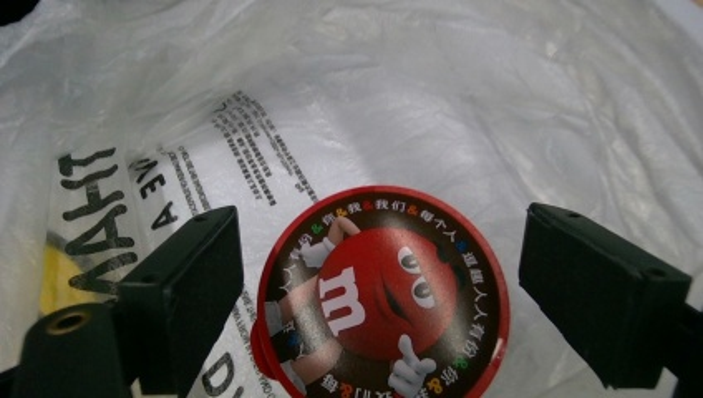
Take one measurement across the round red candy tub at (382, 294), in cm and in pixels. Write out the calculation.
True size: about 6.3 cm
Edge pixels: (259, 291), (506, 291)
Size in pixels = 506 - 259 = 247 px
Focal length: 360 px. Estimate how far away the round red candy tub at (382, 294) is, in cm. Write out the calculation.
Distance = focal length * true size / size in pixels = 360 * 6.3 / 247 = 9.2 cm
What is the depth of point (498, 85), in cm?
18.8
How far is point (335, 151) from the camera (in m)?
0.205
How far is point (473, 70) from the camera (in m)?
0.181
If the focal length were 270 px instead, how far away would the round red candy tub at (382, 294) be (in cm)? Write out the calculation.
Distance = focal length * true size / size in pixels = 270 * 6.3 / 247 = 6.9 cm
